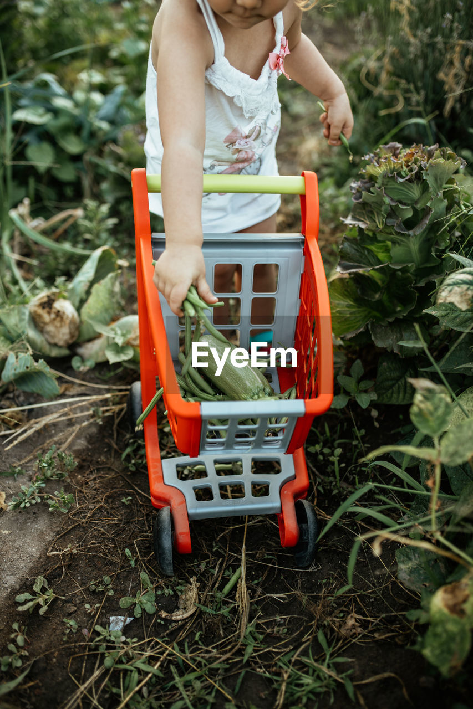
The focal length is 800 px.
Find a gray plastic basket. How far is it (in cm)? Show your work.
Position in the image: (282, 329)
Edges: (245, 450), (250, 235)
Apparent size = sqrt((250 - 245)**2 + (450 - 235)**2) = 215 px
True size ~ 30.1 cm
Distance = focal length * true size / apparent size = 800 * 30.1 / 215 = 112.0 cm
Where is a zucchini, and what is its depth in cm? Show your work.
Position in the image: (232, 374)
Edges: (199, 341), (263, 399)
Apparent size = sqrt((263 - 199)**2 + (399 - 341)**2) = 86 px
True size ~ 11.5 cm
Distance = focal length * true size / apparent size = 800 * 11.5 / 86 = 107.0 cm
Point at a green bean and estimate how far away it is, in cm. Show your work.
Position in the image: (341, 135)
Edges: (318, 101), (352, 159)
Apparent size = sqrt((352 - 318)**2 + (159 - 101)**2) = 67 px
True size ~ 10.7 cm
Distance = focal length * true size / apparent size = 800 * 10.7 / 67 = 127.8 cm
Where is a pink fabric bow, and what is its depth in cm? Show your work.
Position in the image: (280, 57)
Edges: (278, 71), (283, 37)
Apparent size = sqrt((283 - 278)**2 + (71 - 37)**2) = 34 px
True size ~ 4.9 cm
Distance = focal length * true size / apparent size = 800 * 4.9 / 34 = 115.3 cm
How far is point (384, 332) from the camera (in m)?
1.241
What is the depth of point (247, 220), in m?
1.304
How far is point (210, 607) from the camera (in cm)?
107.5
